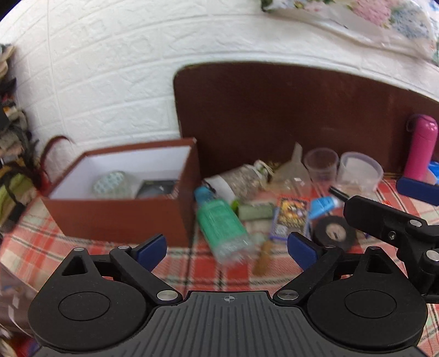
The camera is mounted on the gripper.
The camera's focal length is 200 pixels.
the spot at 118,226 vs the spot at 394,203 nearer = the spot at 118,226
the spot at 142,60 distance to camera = 32 cm
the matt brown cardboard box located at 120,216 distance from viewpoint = 27 cm
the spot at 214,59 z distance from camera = 32 cm
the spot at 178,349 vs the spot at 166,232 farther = the spot at 166,232
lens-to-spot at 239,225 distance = 28 cm
